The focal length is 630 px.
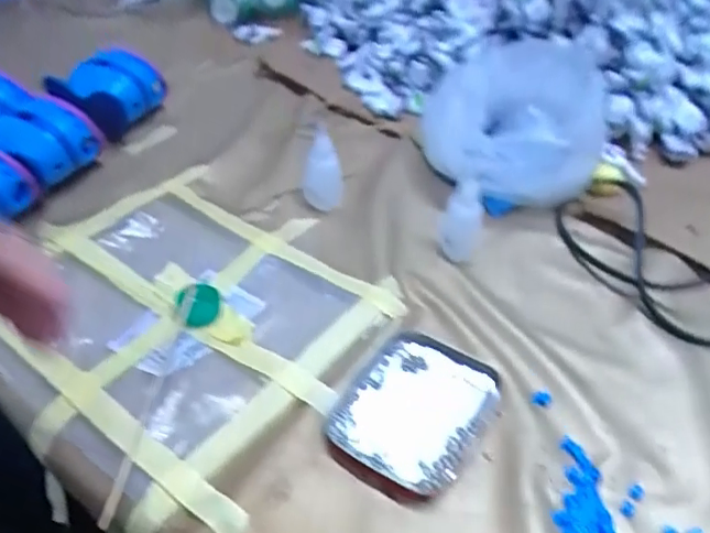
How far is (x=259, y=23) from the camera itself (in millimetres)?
858

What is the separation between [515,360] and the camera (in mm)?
430

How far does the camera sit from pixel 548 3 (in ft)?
2.283

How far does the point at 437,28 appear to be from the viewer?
69.0 cm

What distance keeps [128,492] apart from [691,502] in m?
0.314

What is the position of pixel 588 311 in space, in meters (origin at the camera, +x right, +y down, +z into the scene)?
(0.170, 0.032, 0.468)

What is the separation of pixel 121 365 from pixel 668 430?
0.347 m

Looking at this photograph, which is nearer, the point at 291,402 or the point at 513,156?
the point at 291,402

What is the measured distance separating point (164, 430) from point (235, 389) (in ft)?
0.166

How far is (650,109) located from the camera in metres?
0.639

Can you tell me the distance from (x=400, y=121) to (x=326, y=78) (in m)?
0.102

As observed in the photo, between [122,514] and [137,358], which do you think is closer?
[122,514]

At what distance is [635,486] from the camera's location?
0.367 m

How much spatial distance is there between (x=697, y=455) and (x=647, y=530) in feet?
0.212

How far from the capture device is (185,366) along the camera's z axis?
40.9cm

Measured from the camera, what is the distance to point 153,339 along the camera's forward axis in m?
0.426

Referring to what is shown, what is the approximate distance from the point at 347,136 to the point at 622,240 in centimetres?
29.3

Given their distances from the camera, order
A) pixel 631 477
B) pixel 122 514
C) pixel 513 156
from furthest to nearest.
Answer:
pixel 513 156
pixel 631 477
pixel 122 514

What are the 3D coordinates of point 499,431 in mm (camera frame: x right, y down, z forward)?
(87, 100, 387)

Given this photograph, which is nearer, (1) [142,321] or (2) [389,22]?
(1) [142,321]

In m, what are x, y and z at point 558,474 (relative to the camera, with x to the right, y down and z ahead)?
(0.117, 0.120, 0.371)

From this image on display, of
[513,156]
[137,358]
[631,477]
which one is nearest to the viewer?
[631,477]

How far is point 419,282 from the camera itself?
489mm
